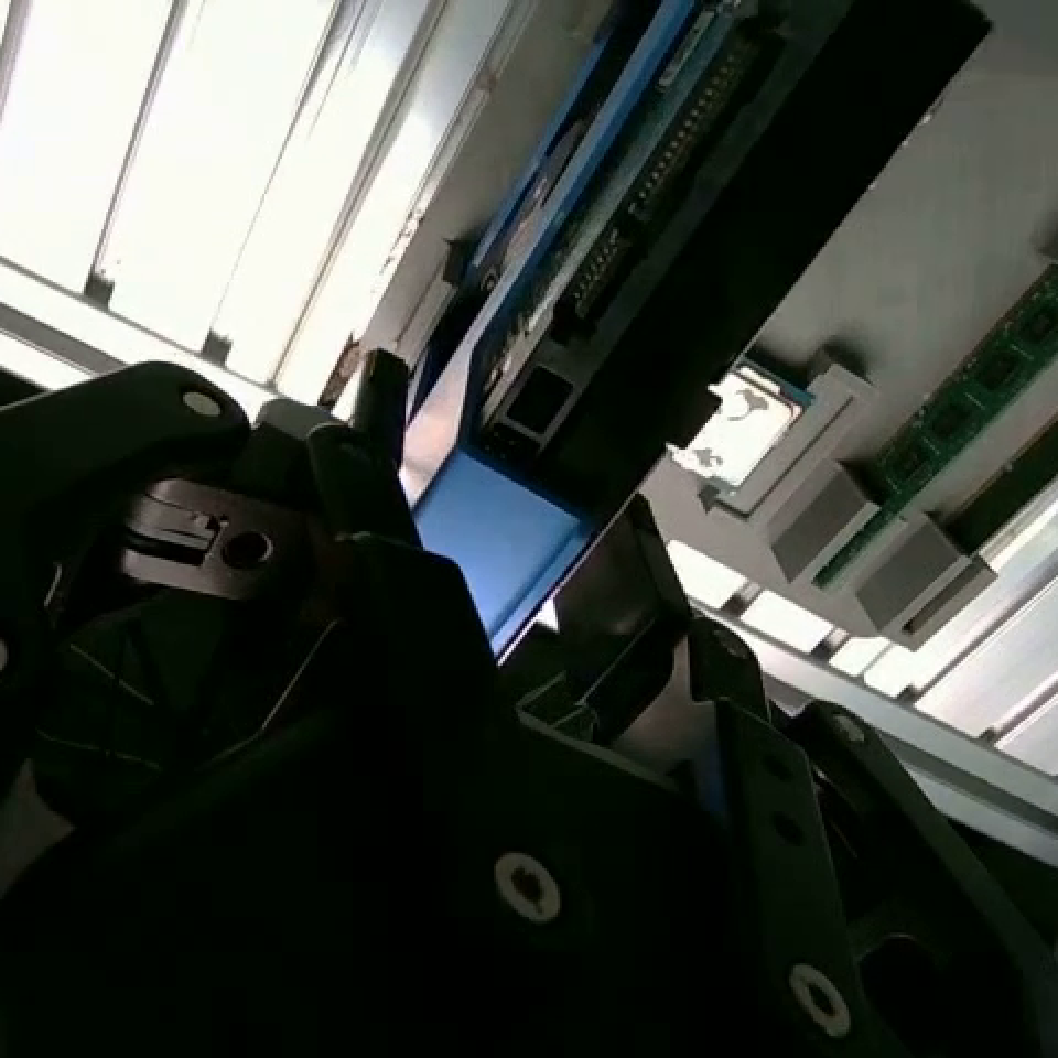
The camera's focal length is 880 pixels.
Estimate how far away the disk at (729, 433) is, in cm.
25.1
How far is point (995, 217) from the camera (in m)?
0.230
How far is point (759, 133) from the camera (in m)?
0.094
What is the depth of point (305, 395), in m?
0.281
